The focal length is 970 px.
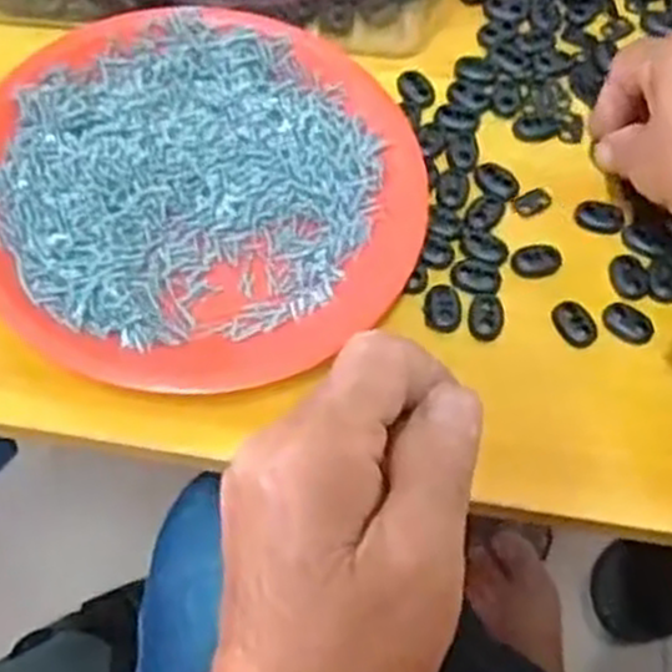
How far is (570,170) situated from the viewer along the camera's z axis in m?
0.464

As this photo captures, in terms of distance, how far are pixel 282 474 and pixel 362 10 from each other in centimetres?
31.6

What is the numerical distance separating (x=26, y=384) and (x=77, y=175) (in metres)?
0.093

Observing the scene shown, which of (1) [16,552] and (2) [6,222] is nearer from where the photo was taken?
(2) [6,222]

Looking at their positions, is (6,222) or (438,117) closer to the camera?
(6,222)

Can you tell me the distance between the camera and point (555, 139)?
0.472 m

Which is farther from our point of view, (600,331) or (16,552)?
(16,552)

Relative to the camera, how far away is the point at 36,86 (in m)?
0.425

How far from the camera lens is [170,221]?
417mm

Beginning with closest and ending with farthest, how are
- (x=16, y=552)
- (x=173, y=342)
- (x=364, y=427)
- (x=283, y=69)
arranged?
(x=364, y=427), (x=173, y=342), (x=283, y=69), (x=16, y=552)

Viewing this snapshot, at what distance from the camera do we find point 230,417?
15.12 inches

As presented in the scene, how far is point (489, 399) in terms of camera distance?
41.0 centimetres

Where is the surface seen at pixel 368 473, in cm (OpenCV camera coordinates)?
(0.8, 3.5, 25.0)

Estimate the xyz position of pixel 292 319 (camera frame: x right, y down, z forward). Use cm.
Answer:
(-1.8, -0.7, 40.4)

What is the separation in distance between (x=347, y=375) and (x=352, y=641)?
0.227 feet

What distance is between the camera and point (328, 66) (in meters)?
0.449

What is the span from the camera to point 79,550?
85.0cm

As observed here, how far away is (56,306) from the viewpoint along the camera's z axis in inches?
15.23

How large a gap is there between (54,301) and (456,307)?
16.7cm

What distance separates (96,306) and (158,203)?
0.056m

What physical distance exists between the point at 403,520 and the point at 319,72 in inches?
10.45

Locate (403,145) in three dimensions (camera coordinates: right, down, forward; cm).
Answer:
(2.9, -8.4, 43.4)

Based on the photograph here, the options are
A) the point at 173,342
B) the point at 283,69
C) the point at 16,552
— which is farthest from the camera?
the point at 16,552
